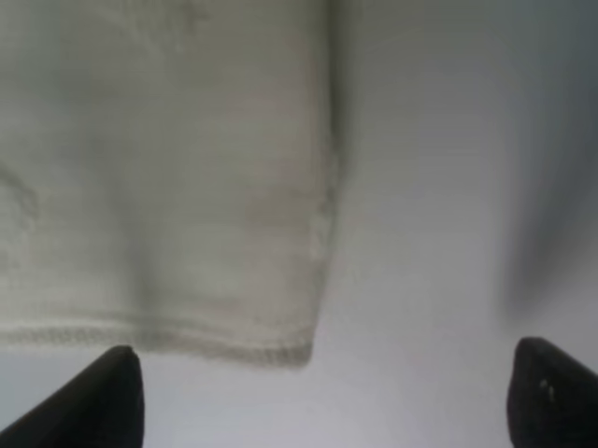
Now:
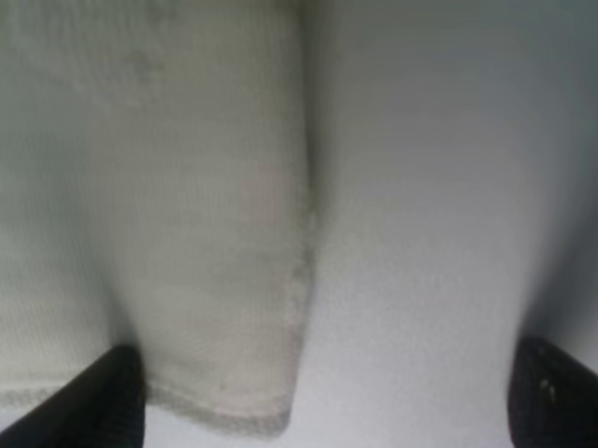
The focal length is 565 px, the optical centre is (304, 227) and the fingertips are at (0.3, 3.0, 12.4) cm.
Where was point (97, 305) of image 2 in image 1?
[127, 243]
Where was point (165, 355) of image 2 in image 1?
[194, 294]
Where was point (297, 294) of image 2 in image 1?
[321, 229]
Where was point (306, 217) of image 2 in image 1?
[329, 157]
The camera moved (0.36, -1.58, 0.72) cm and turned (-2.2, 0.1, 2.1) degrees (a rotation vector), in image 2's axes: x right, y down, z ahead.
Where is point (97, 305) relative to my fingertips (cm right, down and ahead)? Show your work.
Match in image 1: (127, 243)
Lens distortion: small
Corrected for the turn = (127, 243) rotated by (2.2, -0.1, -2.1) degrees = (126, 228)
Shift in y = 228 − 305 = -77 px
Pixels from centre = 228 − 227 = 1 px
Depth = (focal length × move down − pixels from centre × move ahead) / shift = (565 × (-1.58) − 1 × 0.72) / (-77) = (-892.7 − 0.72) / (-77) = -893.42 / (-77) = 11.6 cm
Right of the camera = (x − centre x) × depth / focal length = (97 − 304) × 11.6 / 565 = -4.2 cm
Down from the camera = (y − centre y) × depth / focal length = (305 − 227) × 11.6 / 565 = 1.6 cm
From the fingertips = (right, down, depth) − fingertips = (-4.2, 1.6, 11.6) − (0.3, 3.0, 12.4) = (-4.5, -1.4, -0.8) cm
Between the fingers? maybe
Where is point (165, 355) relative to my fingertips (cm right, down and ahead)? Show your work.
Match in image 1: (194, 294)
Lens distortion: small
Corrected for the turn = (194, 294) rotated by (2.2, -0.1, -2.1) degrees = (196, 276)
Shift in y = 276 − 355 = -79 px
Pixels from centre = 276 − 227 = 49 px
Depth = (focal length × move down − pixels from centre × move ahead) / shift = (565 × (-1.58) − 49 × 0.72) / (-79) = (-892.7 − 35.28) / (-79) = -927.98 / (-79) = 11.7 cm
Right of the camera = (x − centre x) × depth / focal length = (165 − 304) × 11.7 / 565 = -2.9 cm
Down from the camera = (y − centre y) × depth / focal length = (355 − 227) × 11.7 / 565 = 2.7 cm
From the fingertips = (right, down, depth) − fingertips = (-2.9, 2.7, 11.7) − (0.3, 3.0, 12.4) = (-3.2, -0.3, -0.7) cm
Between the fingers? maybe
